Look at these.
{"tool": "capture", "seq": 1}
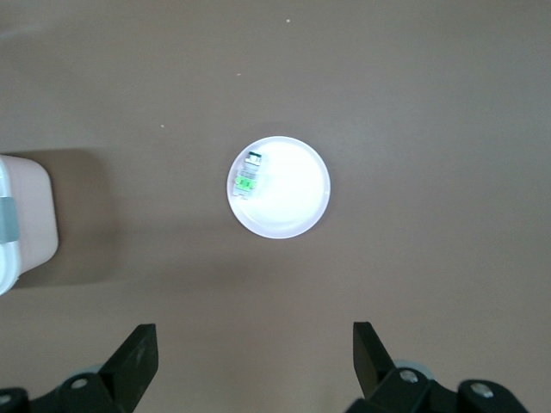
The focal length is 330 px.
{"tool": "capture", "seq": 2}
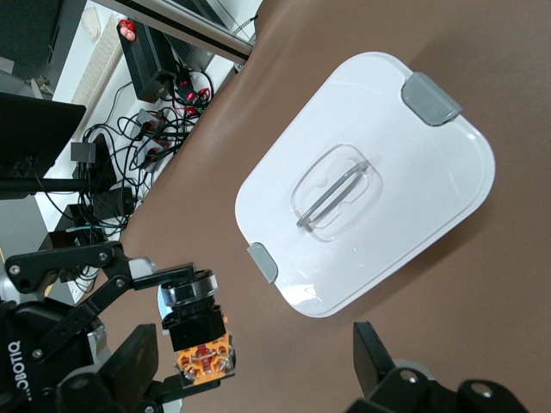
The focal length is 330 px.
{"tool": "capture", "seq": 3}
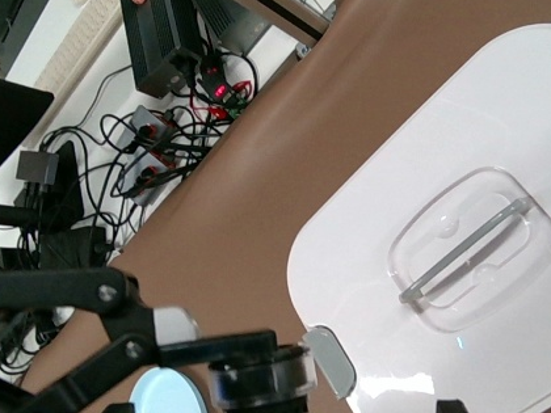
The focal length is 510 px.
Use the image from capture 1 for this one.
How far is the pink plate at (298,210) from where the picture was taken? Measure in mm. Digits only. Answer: 617
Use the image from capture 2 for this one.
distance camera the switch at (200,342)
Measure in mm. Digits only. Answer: 187
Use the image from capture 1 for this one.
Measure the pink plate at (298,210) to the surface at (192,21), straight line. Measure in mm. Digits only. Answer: 388
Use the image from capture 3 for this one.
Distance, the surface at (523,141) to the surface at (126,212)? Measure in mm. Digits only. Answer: 728
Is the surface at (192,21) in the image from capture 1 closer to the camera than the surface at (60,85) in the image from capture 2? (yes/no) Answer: yes
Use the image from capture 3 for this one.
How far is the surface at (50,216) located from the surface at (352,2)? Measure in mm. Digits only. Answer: 729
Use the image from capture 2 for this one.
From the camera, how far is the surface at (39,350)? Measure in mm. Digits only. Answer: 172
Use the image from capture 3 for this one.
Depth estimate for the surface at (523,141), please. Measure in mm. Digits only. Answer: 356
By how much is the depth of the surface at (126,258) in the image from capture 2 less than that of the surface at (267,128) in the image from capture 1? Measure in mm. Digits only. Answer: 416
